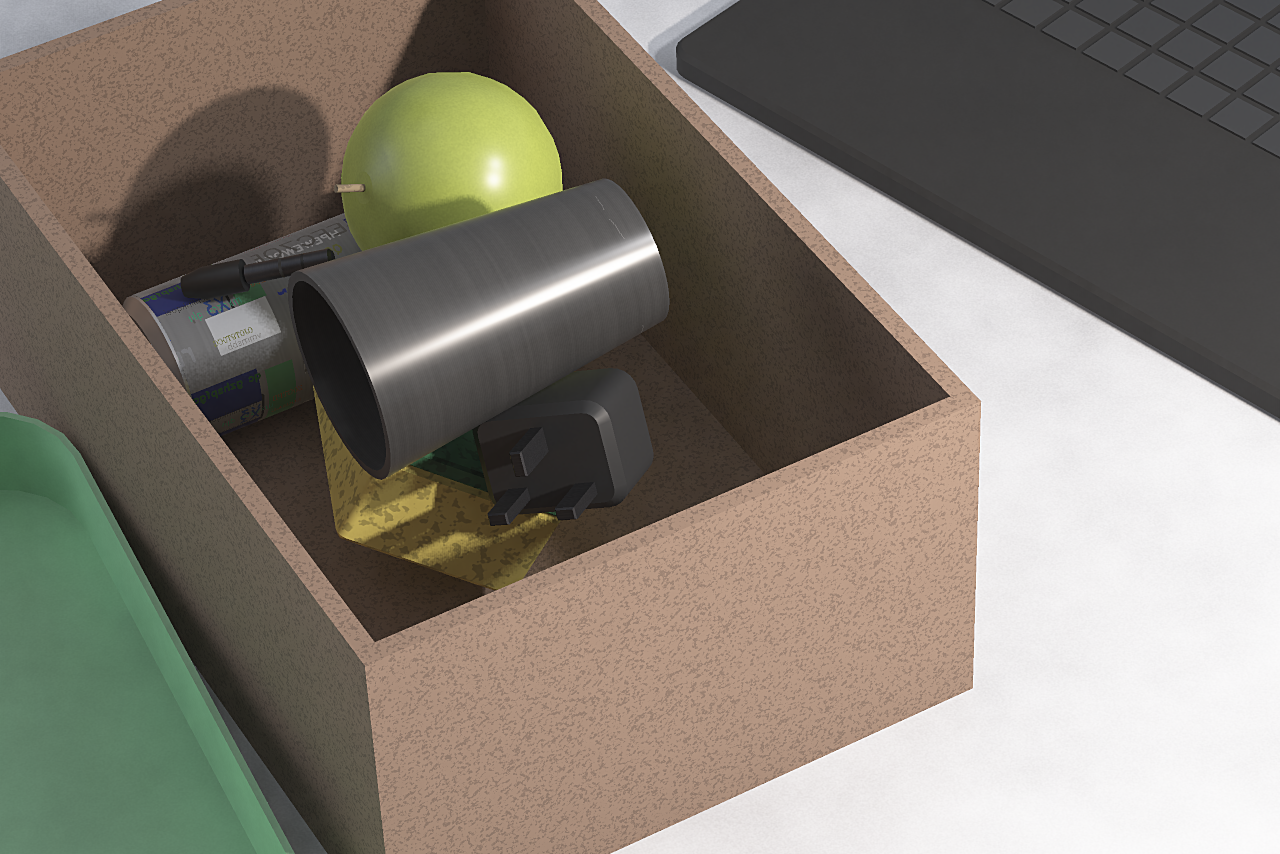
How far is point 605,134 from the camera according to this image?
4.592ft

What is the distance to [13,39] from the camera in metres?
1.572

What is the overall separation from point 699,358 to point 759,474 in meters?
0.044

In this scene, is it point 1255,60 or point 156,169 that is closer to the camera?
point 156,169

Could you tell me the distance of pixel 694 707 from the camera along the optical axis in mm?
1252

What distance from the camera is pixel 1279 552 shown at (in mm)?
1356

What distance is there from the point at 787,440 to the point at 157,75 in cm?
23.9

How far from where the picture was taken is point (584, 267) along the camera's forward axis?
1257 millimetres

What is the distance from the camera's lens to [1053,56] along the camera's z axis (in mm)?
1525

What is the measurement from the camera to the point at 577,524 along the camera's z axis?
1372 mm

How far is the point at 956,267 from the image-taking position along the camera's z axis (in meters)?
1.462

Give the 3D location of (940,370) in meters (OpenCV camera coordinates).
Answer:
(0.087, -0.016, 1.246)

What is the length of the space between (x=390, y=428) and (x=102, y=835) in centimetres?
15.8

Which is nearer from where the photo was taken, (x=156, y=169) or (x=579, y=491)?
(x=579, y=491)

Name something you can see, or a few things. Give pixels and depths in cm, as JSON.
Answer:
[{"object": "cup", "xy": [472, 318], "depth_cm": 124.1}]

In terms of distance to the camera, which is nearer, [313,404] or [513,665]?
[513,665]

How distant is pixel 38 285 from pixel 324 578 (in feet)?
0.634

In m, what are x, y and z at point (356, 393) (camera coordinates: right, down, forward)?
(-0.085, -0.010, 1.289)
